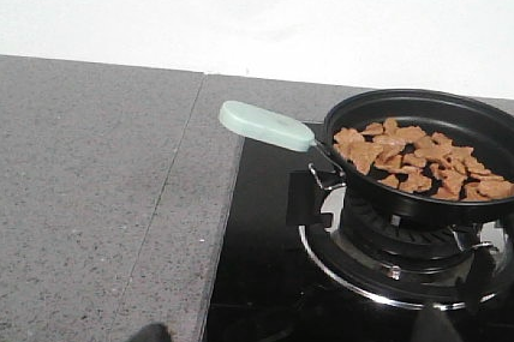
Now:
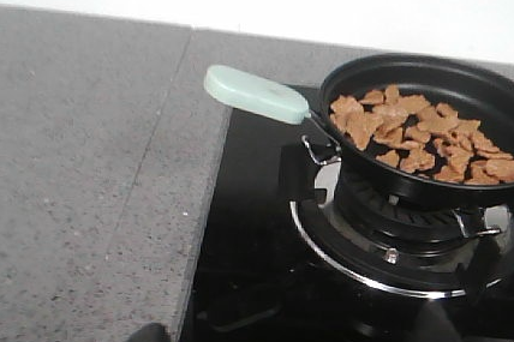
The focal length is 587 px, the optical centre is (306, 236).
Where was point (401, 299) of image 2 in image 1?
[405, 312]
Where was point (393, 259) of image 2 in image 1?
[396, 276]
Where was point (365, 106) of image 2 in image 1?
[366, 136]
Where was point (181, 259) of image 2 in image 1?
[199, 281]
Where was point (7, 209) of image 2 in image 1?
[39, 239]
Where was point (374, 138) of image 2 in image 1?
[374, 165]
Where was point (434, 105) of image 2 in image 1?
[429, 134]
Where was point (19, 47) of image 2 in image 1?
[46, 95]
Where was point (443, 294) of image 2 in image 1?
[445, 307]
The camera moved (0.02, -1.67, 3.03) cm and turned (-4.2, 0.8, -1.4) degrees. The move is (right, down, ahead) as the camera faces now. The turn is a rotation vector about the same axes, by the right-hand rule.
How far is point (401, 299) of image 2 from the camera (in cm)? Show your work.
Same point in image 1: (405, 312)
Lens distortion: small
Without the rotation = (405, 312) rotated by (4.2, -0.8, 1.4) degrees = (395, 271)
Shift in y = 271 - 299 = -28 px
Pixels from centre = 271 - 236 = 35 px
Depth = (focal length * move down - pixels from centre * move ahead) / shift = (587 * (-1.67) - 35 * 3.03) / (-28) = (-980.29 - 106.05) / (-28) = -1086.34 / (-28) = 38.8 cm
